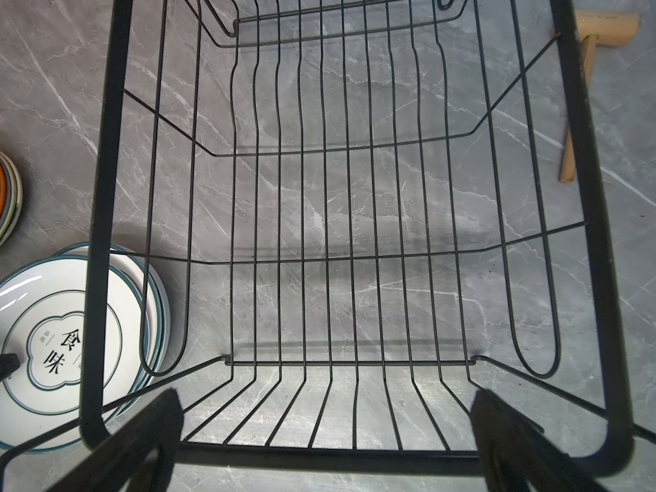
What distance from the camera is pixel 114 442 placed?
0.229 ft

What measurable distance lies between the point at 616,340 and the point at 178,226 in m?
0.399

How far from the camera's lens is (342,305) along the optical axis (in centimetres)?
31.7

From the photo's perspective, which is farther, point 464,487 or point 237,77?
point 237,77

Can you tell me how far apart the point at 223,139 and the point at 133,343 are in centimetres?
24.5

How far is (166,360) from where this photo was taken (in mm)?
338

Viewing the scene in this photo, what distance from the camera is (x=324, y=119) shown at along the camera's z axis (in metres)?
0.340

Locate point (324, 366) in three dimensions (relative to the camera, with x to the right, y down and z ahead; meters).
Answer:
(-0.004, 0.122, 0.313)

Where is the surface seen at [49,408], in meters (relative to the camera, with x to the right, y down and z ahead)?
(-0.304, 0.166, 0.317)

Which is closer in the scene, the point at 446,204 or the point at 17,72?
the point at 446,204

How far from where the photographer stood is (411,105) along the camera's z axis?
1.089 ft

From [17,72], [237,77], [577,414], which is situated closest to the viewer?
[577,414]

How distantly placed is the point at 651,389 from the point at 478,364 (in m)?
0.158

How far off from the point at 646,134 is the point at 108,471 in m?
0.484

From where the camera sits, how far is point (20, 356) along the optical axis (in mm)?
330

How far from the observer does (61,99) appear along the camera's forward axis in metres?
0.400

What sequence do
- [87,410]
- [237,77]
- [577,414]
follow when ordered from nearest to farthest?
[87,410], [577,414], [237,77]

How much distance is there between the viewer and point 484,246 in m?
0.307

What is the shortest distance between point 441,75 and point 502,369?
0.312m

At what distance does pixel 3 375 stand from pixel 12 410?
0.057 m

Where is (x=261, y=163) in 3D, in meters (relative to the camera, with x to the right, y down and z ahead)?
(-0.081, -0.094, 0.347)

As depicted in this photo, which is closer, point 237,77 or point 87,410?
point 87,410

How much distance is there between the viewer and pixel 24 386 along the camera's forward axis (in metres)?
0.324
